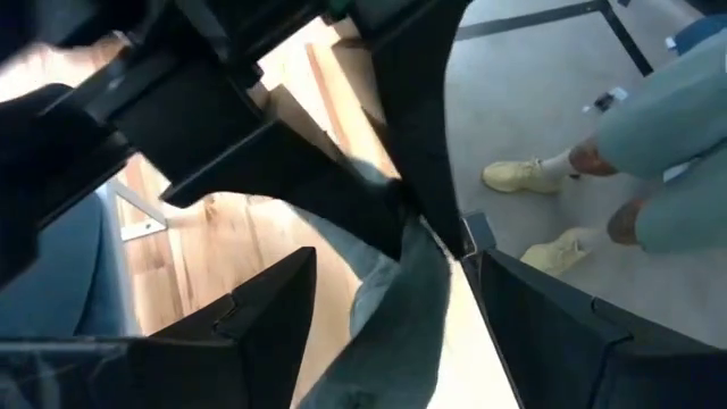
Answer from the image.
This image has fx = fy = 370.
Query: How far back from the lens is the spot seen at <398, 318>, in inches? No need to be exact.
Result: 4
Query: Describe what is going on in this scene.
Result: Black gripper parts hold a piece of greyish fabric above a light wooden surface. To the right, a person in light shorts and pale yellow shoes is on a grey floor, with only their legs in view.
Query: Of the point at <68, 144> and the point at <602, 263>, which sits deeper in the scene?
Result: point at <602, 263>
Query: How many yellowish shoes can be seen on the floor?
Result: There are two yellowish shoes.
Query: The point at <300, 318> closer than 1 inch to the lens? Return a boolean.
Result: False
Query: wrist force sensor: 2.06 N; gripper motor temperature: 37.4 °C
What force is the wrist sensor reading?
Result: 2.06 N
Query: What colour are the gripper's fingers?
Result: Black
